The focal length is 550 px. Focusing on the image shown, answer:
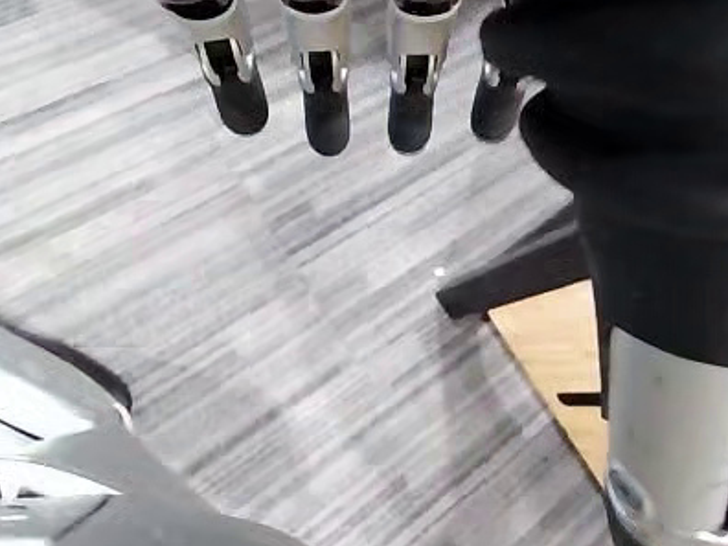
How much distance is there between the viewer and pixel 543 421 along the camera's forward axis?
2.211ft

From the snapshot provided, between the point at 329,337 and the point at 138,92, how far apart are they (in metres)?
0.345

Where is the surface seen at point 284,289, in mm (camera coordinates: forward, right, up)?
(629, -90, -19)

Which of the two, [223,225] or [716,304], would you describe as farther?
[223,225]

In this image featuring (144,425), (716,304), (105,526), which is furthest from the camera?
(144,425)

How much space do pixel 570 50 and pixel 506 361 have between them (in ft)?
2.150

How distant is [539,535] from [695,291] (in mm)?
672

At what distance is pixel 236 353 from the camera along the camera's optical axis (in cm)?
60.2

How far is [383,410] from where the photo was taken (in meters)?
0.631

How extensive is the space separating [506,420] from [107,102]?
1.904 ft

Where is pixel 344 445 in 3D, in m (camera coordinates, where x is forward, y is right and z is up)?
(0.611, -0.021, -0.190)

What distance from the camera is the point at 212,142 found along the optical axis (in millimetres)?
639

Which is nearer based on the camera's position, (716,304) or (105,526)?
(716,304)

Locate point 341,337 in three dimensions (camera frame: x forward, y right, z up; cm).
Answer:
(63.6, -2.6, -7.4)

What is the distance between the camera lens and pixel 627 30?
0.051 metres

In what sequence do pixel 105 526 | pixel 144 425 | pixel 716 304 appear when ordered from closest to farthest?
pixel 716 304, pixel 105 526, pixel 144 425

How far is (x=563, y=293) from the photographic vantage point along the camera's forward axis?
1.634ft

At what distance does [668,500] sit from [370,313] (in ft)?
1.869

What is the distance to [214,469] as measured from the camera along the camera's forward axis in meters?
0.572

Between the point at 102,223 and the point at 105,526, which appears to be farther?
the point at 102,223

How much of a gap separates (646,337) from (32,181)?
643 millimetres

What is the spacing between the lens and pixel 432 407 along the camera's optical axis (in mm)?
646

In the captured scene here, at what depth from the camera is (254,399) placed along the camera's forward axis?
0.598m
